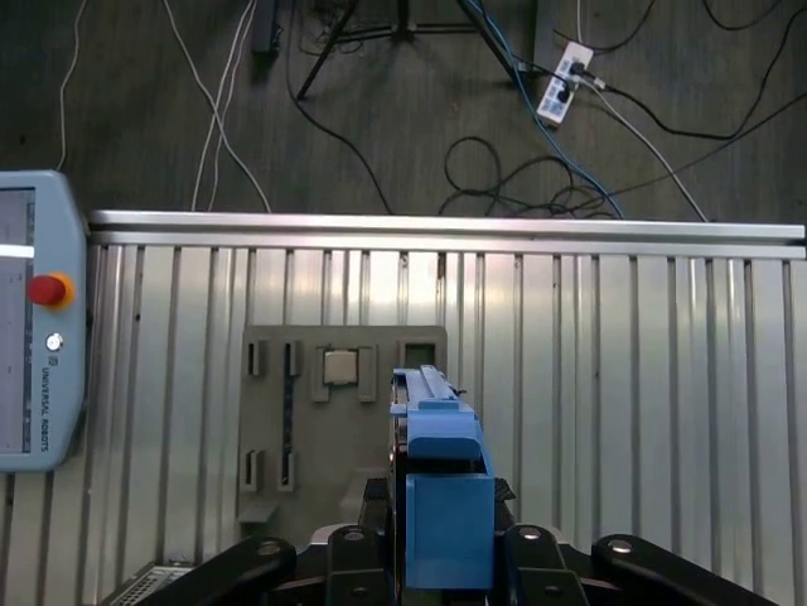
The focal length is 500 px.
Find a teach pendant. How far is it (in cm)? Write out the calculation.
Location: (38, 328)
Endpoints: (43, 171), (43, 470)
Size in pixels = 470 - 171 = 299 px
Real size ≈ 29.3 cm
Distance from the camera = focal length × real size / size in pixels = 500 × 29.3 / 299 = 49.0 cm
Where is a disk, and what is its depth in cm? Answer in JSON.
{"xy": [435, 424], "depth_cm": 12.4}
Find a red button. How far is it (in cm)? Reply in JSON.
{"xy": [46, 289], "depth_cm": 46.6}
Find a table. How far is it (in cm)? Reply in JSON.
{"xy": [631, 379], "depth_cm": 51.0}
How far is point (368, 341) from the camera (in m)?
0.504
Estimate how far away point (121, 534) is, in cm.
50.3
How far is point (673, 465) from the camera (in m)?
0.501
